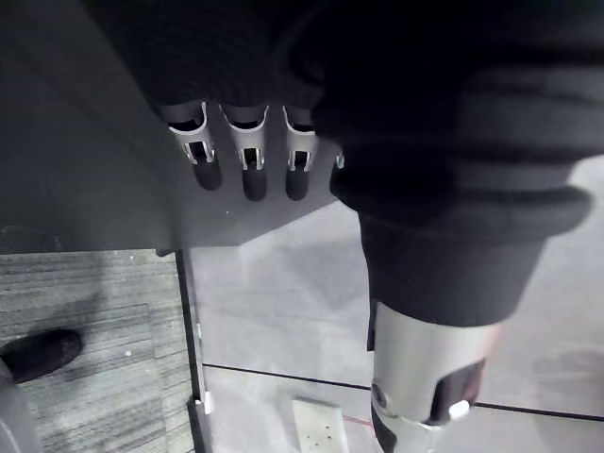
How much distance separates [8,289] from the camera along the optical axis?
1.718 ft

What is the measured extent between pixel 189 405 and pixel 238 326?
0.812ft

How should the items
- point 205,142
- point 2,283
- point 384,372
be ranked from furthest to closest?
1. point 2,283
2. point 205,142
3. point 384,372

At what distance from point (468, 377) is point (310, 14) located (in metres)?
0.103

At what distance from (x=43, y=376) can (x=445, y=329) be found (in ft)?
2.476

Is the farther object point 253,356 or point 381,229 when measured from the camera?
point 253,356

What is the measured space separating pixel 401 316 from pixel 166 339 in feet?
2.592

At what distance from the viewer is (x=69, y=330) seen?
22.92 inches

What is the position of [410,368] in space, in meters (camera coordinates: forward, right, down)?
(0.083, 0.030, 0.039)

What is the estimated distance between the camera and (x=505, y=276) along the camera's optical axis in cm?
6.4

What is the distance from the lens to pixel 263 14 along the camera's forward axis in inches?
2.36

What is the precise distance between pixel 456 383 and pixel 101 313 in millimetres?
751

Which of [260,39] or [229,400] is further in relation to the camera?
[229,400]

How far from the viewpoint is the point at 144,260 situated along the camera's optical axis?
725 millimetres

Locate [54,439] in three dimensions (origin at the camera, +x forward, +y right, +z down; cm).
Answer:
(53.2, -48.4, 38.5)

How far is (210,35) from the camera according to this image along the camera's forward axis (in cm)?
6.6

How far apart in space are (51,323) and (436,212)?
0.757 metres

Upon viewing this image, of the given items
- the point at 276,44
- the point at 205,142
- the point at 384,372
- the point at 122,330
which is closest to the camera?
the point at 276,44

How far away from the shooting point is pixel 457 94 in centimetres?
4.3

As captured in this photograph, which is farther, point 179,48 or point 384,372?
point 384,372

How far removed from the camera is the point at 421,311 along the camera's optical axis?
2.89 inches

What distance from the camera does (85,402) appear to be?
0.578 metres

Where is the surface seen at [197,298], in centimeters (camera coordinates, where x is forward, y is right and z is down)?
(82.8, -32.3, 18.1)
